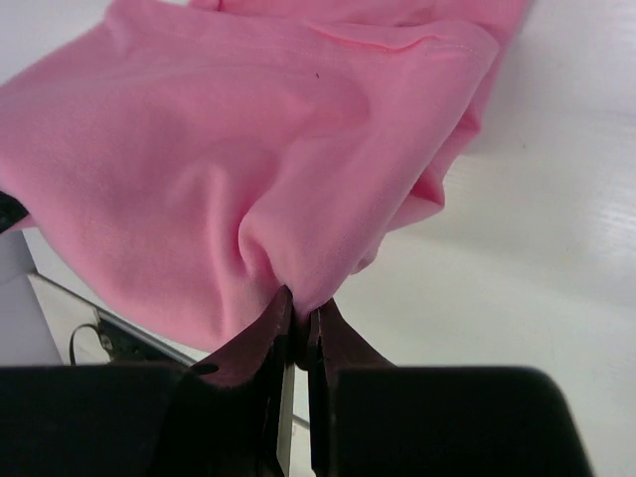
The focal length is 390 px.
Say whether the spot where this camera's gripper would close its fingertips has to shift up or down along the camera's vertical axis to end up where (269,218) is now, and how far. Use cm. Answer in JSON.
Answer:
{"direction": "up", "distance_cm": 2.7}

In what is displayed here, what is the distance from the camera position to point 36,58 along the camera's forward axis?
407 mm

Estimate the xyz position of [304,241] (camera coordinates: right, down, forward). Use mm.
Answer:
(-5, 0, 120)

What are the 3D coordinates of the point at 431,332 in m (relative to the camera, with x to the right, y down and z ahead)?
(0.088, 0.072, 0.310)

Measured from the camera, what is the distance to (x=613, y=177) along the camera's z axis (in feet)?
0.672

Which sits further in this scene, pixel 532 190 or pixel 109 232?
pixel 532 190

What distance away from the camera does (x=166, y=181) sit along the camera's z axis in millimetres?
164

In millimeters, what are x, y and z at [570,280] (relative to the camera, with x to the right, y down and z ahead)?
(154, 24, 239)

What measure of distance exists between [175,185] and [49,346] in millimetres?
787

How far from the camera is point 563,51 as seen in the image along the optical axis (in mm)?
193

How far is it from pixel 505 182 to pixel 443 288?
9.0 cm

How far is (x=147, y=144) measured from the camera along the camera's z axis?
167mm

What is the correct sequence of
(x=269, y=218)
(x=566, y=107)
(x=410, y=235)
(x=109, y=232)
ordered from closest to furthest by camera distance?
(x=269, y=218)
(x=109, y=232)
(x=566, y=107)
(x=410, y=235)

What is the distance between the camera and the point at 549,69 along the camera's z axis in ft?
0.651

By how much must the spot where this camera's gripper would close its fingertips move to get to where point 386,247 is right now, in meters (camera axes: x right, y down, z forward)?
(0.055, -0.014, 0.147)

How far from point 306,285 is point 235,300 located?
35mm

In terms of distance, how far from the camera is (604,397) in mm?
262

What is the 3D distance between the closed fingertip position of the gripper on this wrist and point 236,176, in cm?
5.3

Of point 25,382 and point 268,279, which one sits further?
point 268,279

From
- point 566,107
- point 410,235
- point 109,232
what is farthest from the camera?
point 410,235

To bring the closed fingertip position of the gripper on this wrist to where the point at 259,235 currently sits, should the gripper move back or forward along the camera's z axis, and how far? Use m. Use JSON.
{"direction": "back", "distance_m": 0.021}

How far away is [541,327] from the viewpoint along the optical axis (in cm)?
26.2

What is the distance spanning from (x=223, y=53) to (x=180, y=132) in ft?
0.178

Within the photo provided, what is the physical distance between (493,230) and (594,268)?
6.0cm

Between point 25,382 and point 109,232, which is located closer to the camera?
point 25,382

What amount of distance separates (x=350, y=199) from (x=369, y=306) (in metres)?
0.217

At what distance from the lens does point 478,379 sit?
3.3 centimetres
